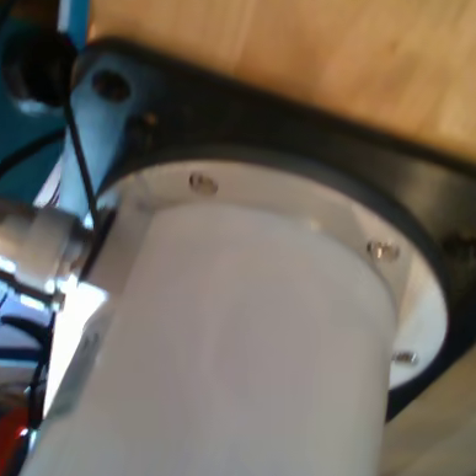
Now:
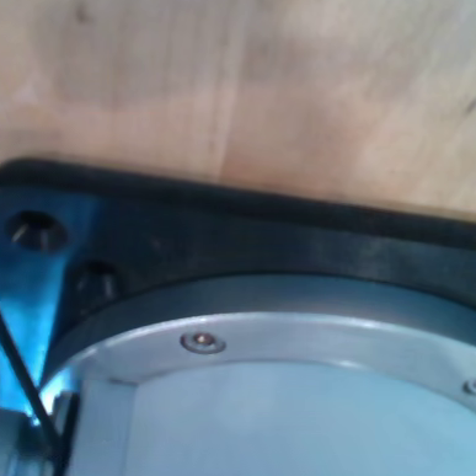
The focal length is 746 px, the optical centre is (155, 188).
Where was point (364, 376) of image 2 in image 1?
[301, 223]
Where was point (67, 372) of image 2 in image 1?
[113, 192]
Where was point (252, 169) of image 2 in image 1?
[256, 69]
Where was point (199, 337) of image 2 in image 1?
[202, 179]
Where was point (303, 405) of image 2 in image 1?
[256, 227]
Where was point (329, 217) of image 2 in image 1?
[299, 111]
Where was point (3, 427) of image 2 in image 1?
[63, 220]
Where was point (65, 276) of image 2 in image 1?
[123, 126]
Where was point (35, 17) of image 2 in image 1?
out of view
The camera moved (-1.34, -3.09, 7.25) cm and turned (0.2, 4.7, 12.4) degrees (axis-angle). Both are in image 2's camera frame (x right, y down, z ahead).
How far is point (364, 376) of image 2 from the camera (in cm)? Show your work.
In image 1: (301, 223)
Lens distortion: small
Corrected for the turn = (301, 223) rotated by (-0.2, -4.7, -12.4) degrees = (243, 200)
Shift in y = 200 - 376 = -176 px
Pixels from centre = 200 - 188 = 12 px
Depth = (focal length × move down - pixels from centre × move ahead) / shift = (746 × (-3.09) - 12 × 7.25) / (-176) = (-2305.14 - 87) / (-176) = -2392.14 / (-176) = 13.6 cm
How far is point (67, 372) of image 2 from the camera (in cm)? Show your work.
In image 1: (113, 192)
Lens distortion: small
Corrected for the turn = (113, 192) rotated by (-0.2, -4.7, -12.4) degrees = (54, 210)
Shift in y = 210 - 372 = -162 px
Pixels from centre = 210 - 188 = 22 px
Depth = (focal length × move down - pixels from centre × move ahead) / shift = (746 × (-3.09) - 22 × 7.25) / (-162) = (-2305.14 - 159.5) / (-162) = -2464.64 / (-162) = 15.2 cm
